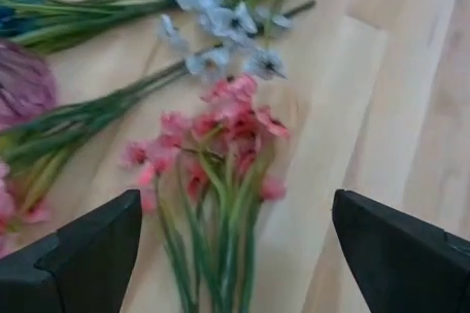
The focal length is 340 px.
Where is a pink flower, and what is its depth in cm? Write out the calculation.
Position in the image: (273, 125)
Edge pixels: (259, 109), (283, 137)
Size in the image = √((283 - 259)² + (137 - 109)²) = 37 px
True size ≈ 2.7 cm
Depth = focal length · true size / size in the image = 340 · 2.7 / 37 = 24.8 cm
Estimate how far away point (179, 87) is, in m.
0.285
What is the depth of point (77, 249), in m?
0.067
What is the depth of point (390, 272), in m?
0.078
